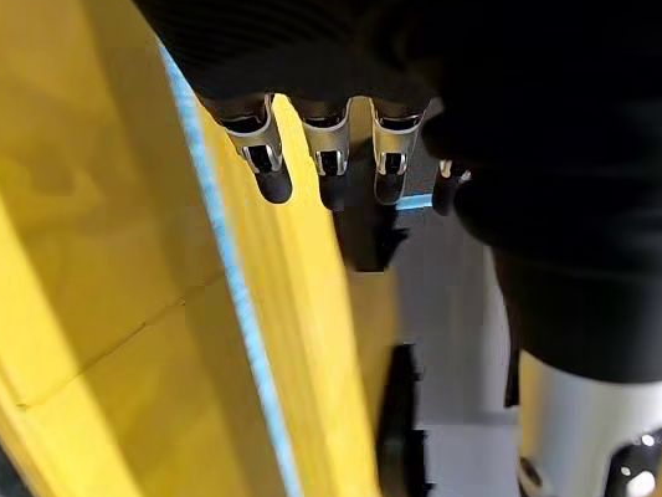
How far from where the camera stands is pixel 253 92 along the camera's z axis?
98 millimetres

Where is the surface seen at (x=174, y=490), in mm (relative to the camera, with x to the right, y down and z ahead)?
(-224, 347, 539)

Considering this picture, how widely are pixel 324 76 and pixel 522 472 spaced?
95 mm

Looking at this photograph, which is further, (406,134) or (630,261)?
(406,134)

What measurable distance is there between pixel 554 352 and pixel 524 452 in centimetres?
2.9

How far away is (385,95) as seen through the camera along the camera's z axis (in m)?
0.096

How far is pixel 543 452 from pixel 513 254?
4.3 cm

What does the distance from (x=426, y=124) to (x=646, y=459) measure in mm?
71

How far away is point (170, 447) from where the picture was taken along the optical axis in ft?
1.804

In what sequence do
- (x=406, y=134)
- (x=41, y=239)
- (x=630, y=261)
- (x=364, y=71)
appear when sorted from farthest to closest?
(x=41, y=239), (x=406, y=134), (x=364, y=71), (x=630, y=261)

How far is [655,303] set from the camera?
0.052 metres

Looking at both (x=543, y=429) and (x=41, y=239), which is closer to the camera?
(x=543, y=429)

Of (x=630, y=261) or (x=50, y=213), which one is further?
(x=50, y=213)

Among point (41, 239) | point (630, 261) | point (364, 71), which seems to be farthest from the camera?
point (41, 239)

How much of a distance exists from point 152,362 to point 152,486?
164 millimetres

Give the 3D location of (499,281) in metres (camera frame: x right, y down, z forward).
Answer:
(0.031, 0.006, 0.070)

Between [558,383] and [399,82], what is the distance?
6.7cm

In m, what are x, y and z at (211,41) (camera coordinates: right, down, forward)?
(-0.023, -0.041, 0.084)

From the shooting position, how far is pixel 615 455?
0.064m

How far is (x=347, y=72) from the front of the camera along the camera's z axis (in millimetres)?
85

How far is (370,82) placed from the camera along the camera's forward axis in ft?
0.286

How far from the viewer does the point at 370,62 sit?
78 mm

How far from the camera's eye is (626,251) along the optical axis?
5.0 centimetres
